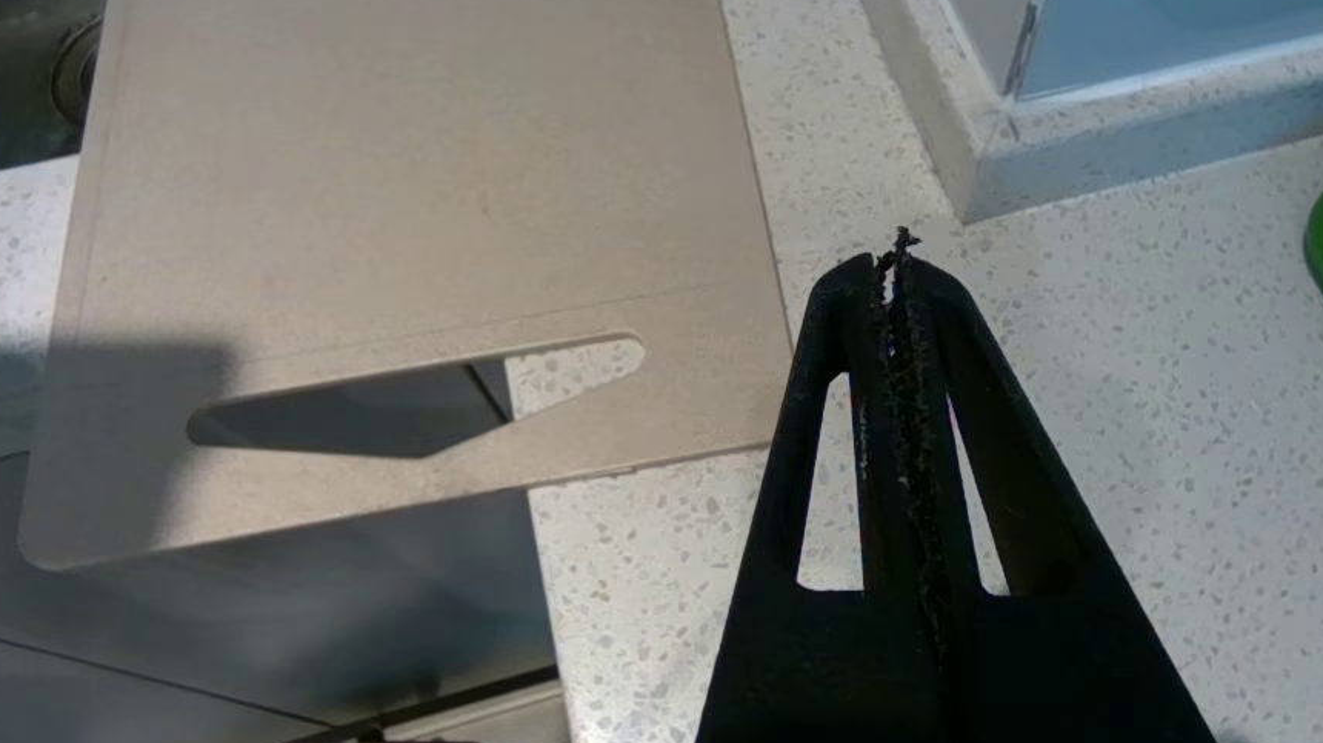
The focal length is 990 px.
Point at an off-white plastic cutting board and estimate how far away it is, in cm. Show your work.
Position in the image: (416, 169)
Endpoints: (77, 189), (733, 74)
Size in pixels = sqrt((733 - 77)**2 + (189 - 74)**2) = 666 px
Actual size ~ 26.7 cm
Distance = focal length * actual size / size in pixels = 990 * 26.7 / 666 = 39.7 cm
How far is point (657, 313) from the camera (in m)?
0.35
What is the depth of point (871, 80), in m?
0.40
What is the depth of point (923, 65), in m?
0.35
